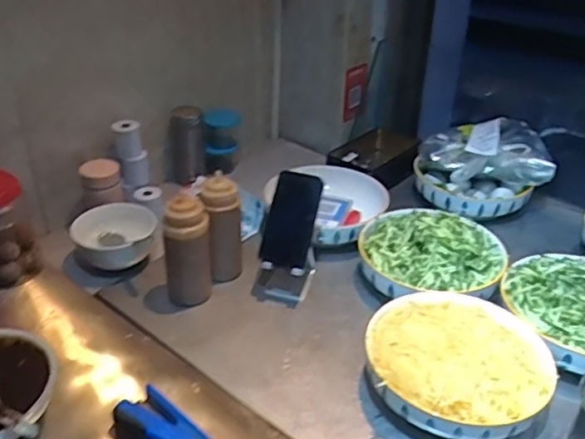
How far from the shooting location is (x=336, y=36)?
1275 mm

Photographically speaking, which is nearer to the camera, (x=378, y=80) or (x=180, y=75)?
(x=180, y=75)

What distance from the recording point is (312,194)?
898 mm

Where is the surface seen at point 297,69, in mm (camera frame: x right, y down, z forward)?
(12, -345, 1349)

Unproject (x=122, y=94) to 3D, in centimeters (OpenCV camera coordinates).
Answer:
(-32.0, -23.5, 110.4)

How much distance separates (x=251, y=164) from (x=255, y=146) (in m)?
0.044

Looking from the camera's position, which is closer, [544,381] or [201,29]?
[544,381]

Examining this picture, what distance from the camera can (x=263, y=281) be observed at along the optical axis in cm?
94.8

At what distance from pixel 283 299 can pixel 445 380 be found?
32.0cm

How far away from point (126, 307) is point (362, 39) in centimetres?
79.6

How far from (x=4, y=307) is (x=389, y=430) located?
0.767 meters

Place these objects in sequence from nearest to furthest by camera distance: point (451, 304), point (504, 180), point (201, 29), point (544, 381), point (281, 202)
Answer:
1. point (544, 381)
2. point (451, 304)
3. point (281, 202)
4. point (504, 180)
5. point (201, 29)

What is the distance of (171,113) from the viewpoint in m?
1.188

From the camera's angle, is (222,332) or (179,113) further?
(179,113)

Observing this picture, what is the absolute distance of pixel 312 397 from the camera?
76.1 centimetres

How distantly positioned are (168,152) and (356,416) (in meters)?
0.697

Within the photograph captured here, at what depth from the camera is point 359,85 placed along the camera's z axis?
52.33 inches

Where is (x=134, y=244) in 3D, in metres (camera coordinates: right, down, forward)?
(-0.252, 0.040, 0.934)

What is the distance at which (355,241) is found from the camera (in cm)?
100.2

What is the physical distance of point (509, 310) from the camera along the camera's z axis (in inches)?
32.06

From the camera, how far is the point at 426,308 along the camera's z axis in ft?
2.568

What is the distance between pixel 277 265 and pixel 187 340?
0.173 m

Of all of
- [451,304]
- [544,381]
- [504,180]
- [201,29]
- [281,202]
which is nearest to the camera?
[544,381]
